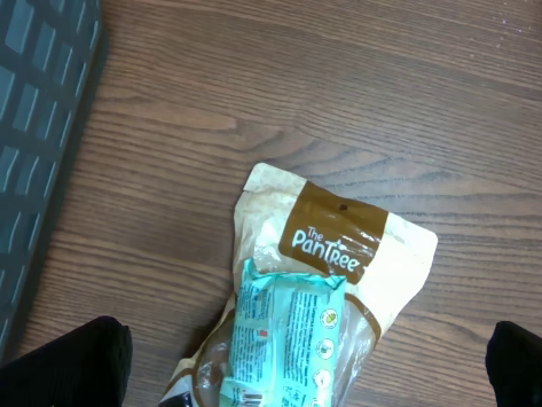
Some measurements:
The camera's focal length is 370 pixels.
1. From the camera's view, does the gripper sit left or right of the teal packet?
Right.
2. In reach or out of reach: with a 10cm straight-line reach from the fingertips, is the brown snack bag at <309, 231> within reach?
No.
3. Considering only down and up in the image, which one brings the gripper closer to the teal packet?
Down.
